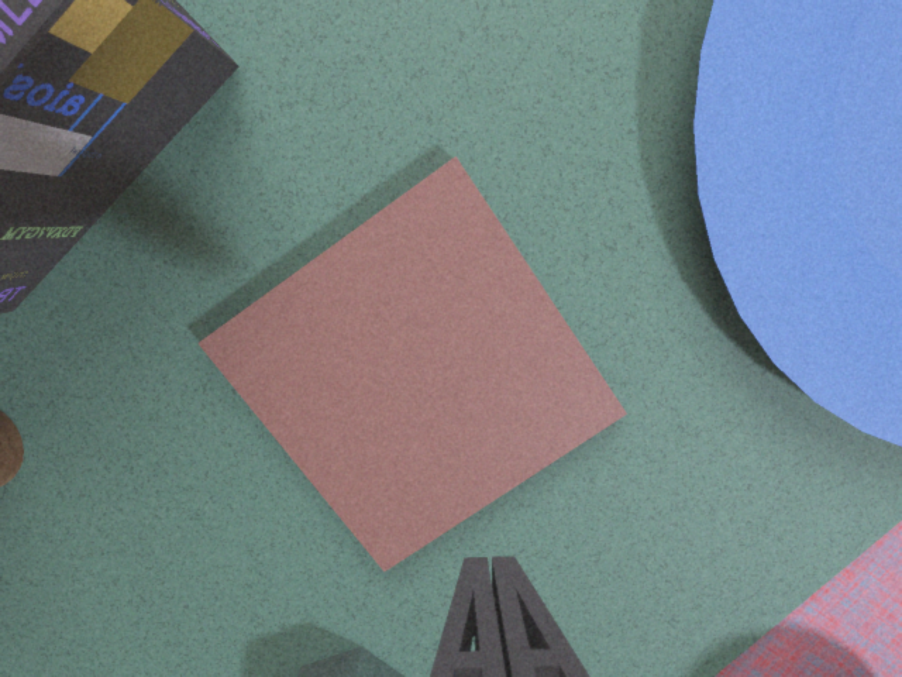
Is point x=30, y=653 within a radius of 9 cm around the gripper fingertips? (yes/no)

no

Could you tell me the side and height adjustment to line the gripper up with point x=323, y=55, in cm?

4.0 cm to the left, 10.4 cm up

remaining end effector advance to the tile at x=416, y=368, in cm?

7.5 cm

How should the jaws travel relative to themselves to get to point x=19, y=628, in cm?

14.7 cm to the left, 7.2 cm down, 8.1 cm forward

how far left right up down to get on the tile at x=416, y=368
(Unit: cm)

1.5 cm to the left, 1.7 cm up

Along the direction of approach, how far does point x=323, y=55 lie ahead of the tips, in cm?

8.0 cm

